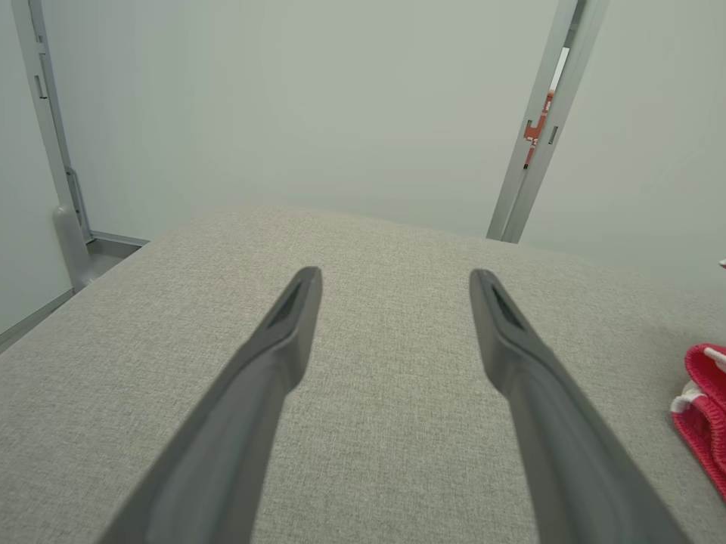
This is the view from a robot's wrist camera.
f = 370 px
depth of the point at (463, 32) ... 627 mm
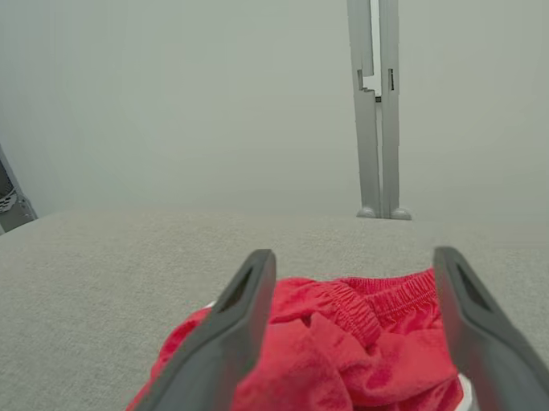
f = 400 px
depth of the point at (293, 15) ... 694 mm
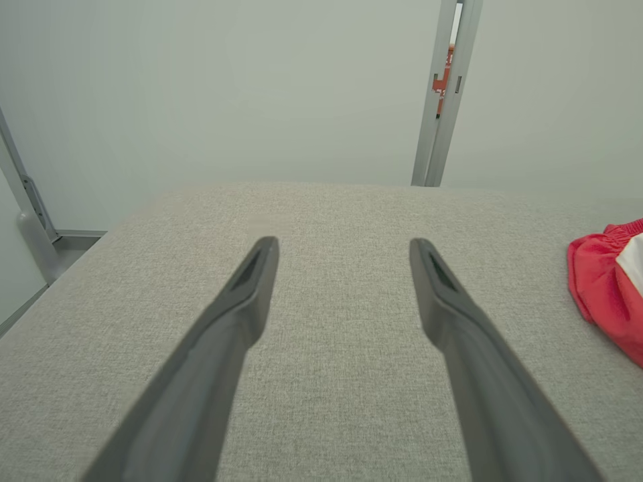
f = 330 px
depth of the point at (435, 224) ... 384 mm
